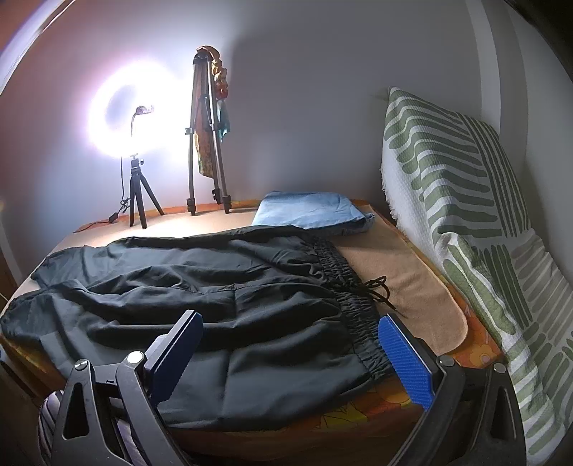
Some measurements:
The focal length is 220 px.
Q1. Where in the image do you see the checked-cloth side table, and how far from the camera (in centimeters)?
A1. The camera can't see the checked-cloth side table from here.

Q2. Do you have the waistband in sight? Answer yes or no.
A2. Yes

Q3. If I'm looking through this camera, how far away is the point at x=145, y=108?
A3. Around 47.5 cm.

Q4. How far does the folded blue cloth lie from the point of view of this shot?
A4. Somewhere near 52.4 cm.

